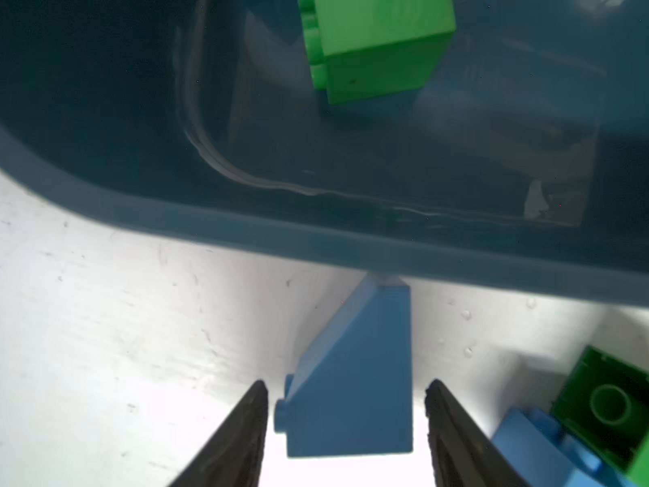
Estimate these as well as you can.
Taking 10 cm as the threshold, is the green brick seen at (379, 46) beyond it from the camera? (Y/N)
N
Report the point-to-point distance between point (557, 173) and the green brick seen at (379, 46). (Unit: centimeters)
8.6 cm
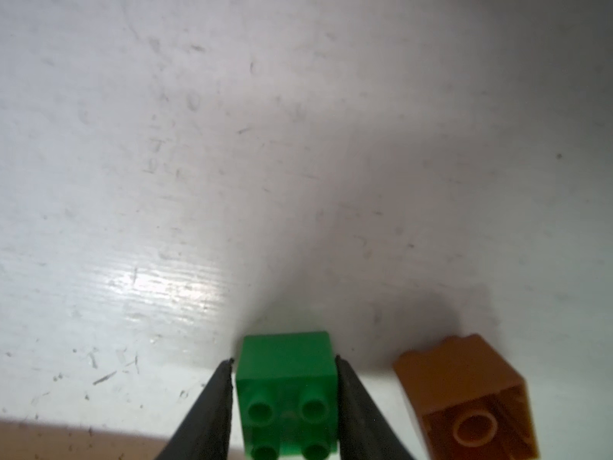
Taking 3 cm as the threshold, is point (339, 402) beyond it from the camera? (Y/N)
Y
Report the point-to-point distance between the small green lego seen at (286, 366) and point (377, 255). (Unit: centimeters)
4.5 cm
